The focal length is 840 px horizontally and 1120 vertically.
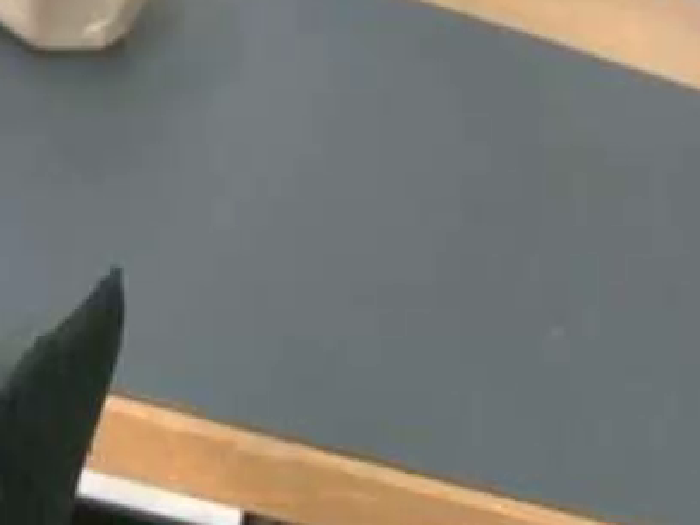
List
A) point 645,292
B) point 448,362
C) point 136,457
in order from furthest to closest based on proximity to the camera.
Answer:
point 645,292
point 448,362
point 136,457

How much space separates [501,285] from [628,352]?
2.24 inches

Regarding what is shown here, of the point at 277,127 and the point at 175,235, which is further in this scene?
the point at 277,127

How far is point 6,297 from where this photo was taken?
281mm

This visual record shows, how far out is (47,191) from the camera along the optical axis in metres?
0.33

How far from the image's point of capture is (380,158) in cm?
41.4

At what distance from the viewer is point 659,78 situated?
0.60 meters

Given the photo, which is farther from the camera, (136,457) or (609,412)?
(609,412)

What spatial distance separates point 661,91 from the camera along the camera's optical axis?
0.59 meters

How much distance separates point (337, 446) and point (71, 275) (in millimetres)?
106

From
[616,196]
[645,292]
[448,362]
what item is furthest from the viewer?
[616,196]

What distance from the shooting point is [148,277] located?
30.9cm

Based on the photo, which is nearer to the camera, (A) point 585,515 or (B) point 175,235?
(A) point 585,515

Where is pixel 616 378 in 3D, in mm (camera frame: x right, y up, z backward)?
(107, -35, -330)

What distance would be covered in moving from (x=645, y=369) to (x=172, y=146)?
216mm

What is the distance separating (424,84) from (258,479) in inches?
10.54

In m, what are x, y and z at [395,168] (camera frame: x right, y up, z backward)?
(0.023, 0.034, -0.412)

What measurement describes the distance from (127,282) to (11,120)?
96mm

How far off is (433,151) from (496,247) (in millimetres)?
70

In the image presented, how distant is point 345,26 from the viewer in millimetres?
531

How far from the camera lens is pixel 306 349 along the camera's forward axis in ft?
0.99

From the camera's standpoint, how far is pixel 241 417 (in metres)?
0.27

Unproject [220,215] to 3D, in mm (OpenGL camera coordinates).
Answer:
(-53, 14, -347)
